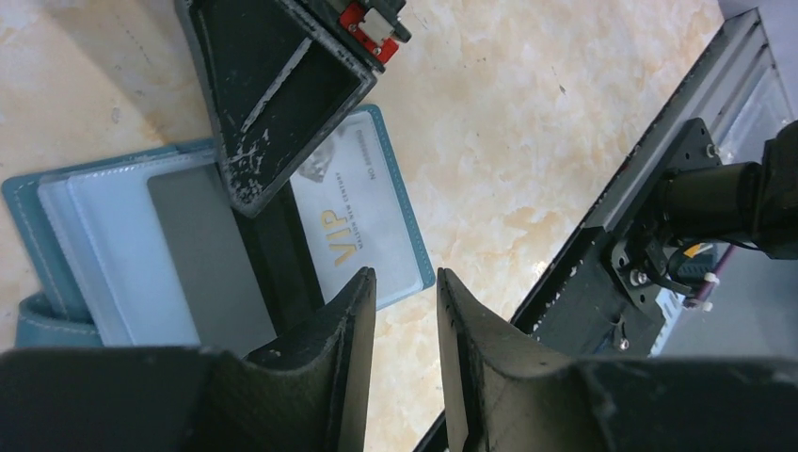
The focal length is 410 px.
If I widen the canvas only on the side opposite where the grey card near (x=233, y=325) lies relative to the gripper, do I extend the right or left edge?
right
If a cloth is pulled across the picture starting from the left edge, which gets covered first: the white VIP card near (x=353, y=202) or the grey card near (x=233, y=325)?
the grey card
